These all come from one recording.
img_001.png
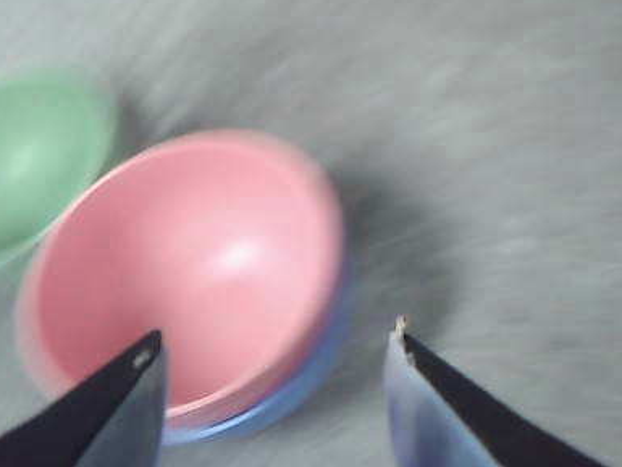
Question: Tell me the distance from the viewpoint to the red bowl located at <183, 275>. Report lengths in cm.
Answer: Depth: 39.4 cm.

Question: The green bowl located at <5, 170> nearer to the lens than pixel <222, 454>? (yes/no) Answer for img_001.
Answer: no

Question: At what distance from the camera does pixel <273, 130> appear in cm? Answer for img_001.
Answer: 46.9 cm from the camera.

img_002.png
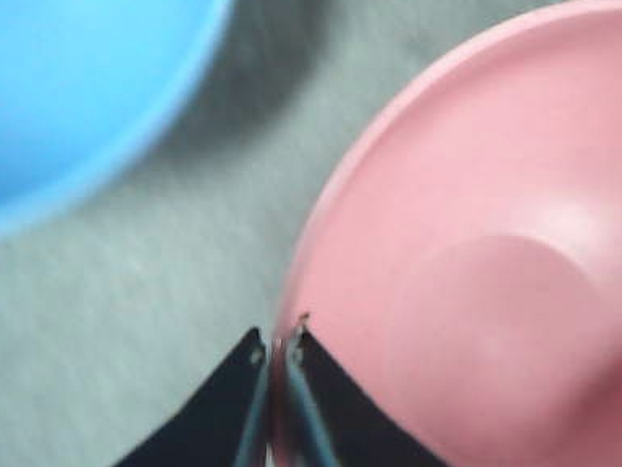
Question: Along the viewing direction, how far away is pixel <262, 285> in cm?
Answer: Pixel <262, 285> sits about 23.0 cm away.

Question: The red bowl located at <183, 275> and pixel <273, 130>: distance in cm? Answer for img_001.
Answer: Around 12.6 cm.

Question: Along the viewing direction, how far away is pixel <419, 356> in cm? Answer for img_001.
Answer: The depth is 12.0 cm.

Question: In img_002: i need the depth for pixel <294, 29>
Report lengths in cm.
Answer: The depth is 23.6 cm.

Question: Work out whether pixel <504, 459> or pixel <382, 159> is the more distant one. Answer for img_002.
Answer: Pixel <504, 459>, it's more distant.

